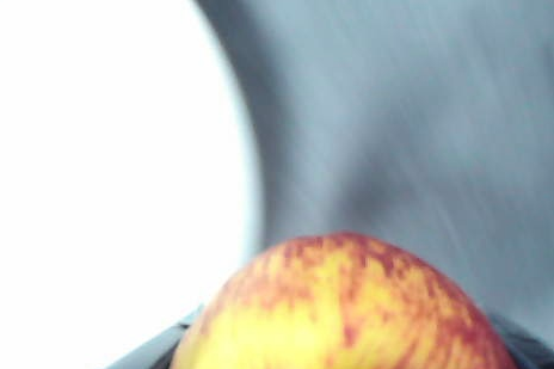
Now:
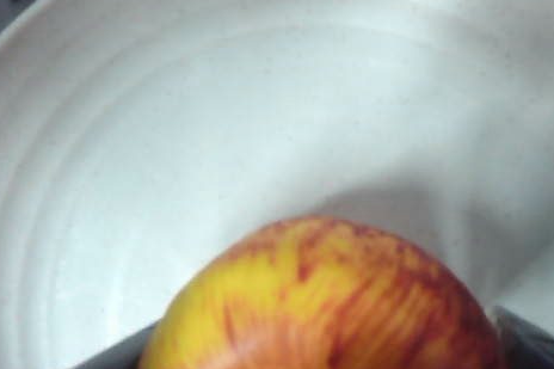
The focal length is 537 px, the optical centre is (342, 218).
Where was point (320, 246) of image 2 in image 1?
moved
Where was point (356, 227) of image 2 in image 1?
moved
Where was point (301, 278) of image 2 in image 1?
moved
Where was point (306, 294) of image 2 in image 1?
moved
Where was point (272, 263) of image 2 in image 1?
moved
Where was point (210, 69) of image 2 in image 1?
out of view
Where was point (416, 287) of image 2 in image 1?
moved
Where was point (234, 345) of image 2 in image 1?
moved
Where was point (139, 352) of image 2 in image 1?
on the gripper
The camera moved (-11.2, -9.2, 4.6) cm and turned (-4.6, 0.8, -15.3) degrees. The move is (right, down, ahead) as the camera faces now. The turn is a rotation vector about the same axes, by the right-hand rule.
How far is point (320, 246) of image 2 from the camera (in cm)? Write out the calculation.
In image 1: it moved, so can't triangulate
Estimated depth ≈ 9.2 cm
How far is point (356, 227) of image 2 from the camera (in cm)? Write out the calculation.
In image 1: it moved, so can't triangulate
Estimated depth ≈ 10.0 cm
